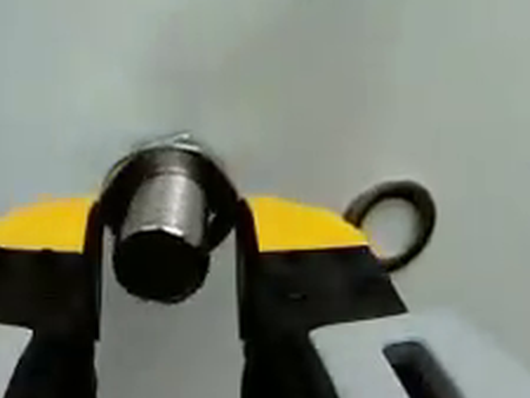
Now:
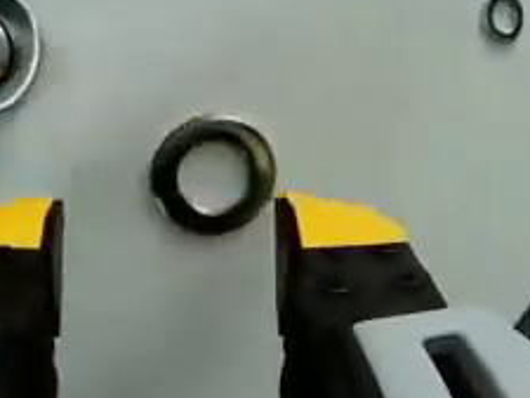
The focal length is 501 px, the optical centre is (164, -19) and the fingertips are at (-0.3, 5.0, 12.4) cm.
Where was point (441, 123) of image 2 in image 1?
out of view
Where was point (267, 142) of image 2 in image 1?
[431, 191]
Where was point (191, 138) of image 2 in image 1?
[374, 197]
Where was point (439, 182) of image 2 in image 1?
out of view
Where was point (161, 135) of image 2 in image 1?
[346, 205]
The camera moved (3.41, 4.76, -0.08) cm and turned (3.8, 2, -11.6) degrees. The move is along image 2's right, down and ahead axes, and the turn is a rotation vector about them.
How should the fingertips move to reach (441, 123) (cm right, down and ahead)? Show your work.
Same point in image 1: out of view, so can't triangulate
Depth by eye ~ 13.7 cm
Right of the camera ~ 8.8 cm
Down from the camera ~ 4.5 cm
From the fingertips = (right, down, depth) - fingertips = (8.8, 4.5, 13.7) - (-0.3, 5.0, 12.4) = (9.1, -0.5, 1.3) cm
Between the fingers? no
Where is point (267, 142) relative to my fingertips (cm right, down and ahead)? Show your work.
Same point in image 1: (431, 191)
Lens distortion: too large to triangulate
Depth by eye ~ 13.5 cm
Right of the camera ~ 2.9 cm
Down from the camera ~ 4.6 cm
From the fingertips = (right, down, depth) - fingertips = (2.9, 4.6, 13.5) - (-0.3, 5.0, 12.4) = (3.2, -0.4, 1.1) cm
Between the fingers? maybe
